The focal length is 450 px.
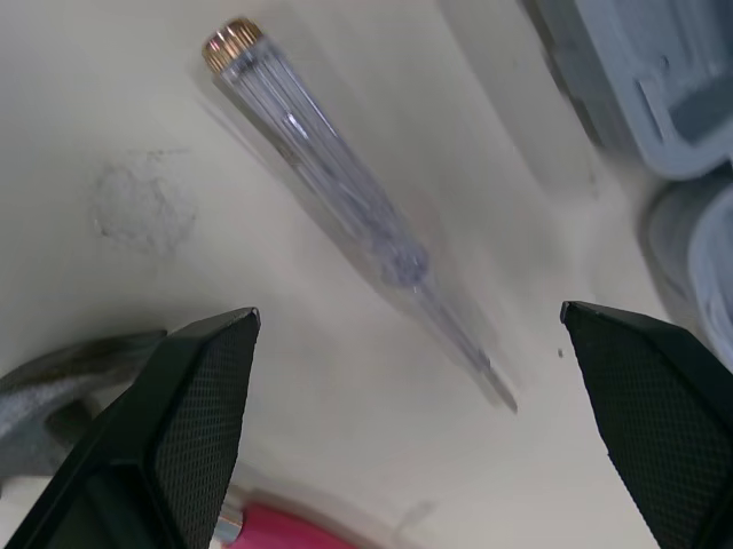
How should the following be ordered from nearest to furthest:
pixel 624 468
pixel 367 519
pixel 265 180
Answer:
pixel 624 468, pixel 265 180, pixel 367 519

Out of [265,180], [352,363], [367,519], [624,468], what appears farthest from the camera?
[367,519]

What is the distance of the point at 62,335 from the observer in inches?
4.14

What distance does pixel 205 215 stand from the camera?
0.339 feet

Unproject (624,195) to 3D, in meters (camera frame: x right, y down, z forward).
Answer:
(0.069, -0.022, 0.120)

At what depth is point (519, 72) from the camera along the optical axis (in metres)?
0.103

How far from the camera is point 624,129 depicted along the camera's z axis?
0.095 meters

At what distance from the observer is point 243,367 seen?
0.090 metres

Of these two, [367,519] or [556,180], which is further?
[367,519]

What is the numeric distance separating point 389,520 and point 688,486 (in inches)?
4.38

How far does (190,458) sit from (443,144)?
0.084 meters

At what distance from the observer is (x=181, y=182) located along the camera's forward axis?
100mm

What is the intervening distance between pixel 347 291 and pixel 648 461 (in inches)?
2.85

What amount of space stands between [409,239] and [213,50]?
0.060 meters

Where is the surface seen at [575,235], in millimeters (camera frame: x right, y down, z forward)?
(57, -11, 122)

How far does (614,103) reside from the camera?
0.093 m

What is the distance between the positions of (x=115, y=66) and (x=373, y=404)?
0.341ft

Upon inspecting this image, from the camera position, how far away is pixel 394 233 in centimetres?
11.3

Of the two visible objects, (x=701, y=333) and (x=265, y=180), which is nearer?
(x=265, y=180)

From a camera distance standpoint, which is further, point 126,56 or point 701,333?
point 701,333

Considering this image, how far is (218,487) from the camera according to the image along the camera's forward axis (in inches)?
2.97

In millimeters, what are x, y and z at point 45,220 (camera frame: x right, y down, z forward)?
(-70, -12, 97)

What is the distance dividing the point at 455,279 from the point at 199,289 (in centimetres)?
6.5
